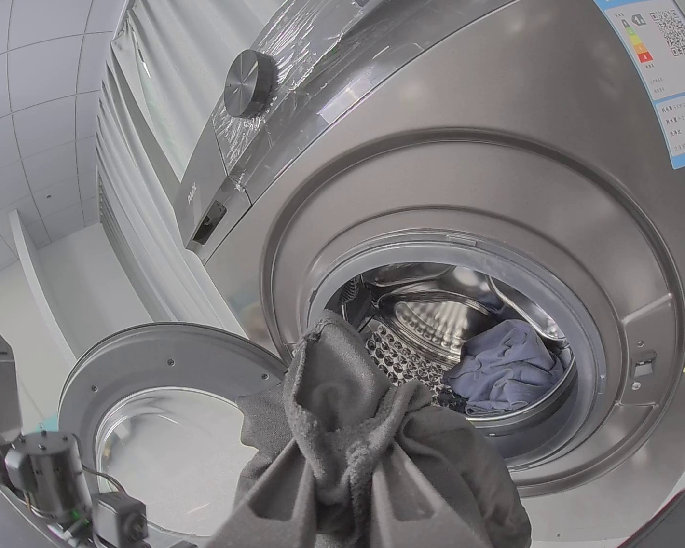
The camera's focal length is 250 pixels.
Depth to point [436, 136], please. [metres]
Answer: About 0.139 metres from the camera.
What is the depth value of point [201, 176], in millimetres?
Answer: Point [201, 176] sits about 275 millimetres away.
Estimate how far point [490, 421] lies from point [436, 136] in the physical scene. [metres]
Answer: Somewhere around 0.366 metres.
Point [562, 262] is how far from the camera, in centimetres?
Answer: The camera is 13.1 centimetres from point [562, 262].
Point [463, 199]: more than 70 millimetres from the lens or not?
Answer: Yes.
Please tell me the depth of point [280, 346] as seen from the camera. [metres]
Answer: The depth is 0.362 metres.
